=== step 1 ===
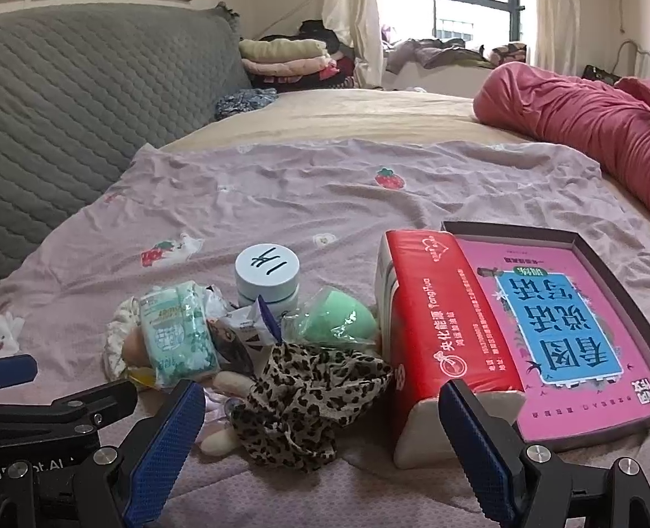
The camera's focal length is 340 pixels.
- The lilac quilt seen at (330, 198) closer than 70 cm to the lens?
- Yes.
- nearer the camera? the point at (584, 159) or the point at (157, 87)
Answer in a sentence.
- It's the point at (584, 159).
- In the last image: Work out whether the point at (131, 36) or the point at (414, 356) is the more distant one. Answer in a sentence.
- The farther one is the point at (131, 36).
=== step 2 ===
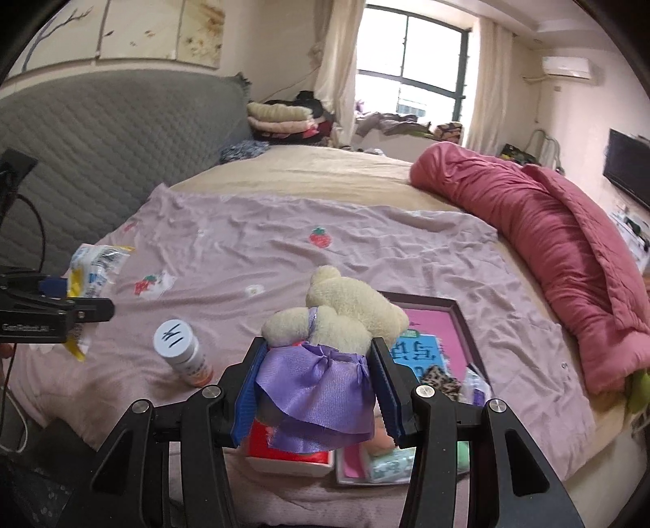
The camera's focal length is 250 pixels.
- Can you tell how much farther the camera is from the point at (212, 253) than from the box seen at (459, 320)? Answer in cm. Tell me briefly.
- Roughly 13.1 cm.
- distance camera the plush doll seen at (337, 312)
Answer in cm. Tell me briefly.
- Maybe 12.2 cm.
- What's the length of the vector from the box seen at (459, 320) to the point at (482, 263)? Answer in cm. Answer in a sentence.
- That's roughly 28.6 cm.
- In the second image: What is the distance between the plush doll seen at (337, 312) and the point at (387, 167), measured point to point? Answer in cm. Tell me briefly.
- Best guess: 149.5 cm.
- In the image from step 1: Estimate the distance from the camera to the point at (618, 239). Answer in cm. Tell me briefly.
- 42.5 cm from the camera.
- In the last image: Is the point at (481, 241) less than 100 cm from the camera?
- Yes.
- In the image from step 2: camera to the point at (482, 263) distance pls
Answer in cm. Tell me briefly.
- Close to 58.2 cm.
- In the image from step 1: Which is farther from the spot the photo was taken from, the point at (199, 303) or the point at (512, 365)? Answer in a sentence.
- The point at (199, 303) is farther.
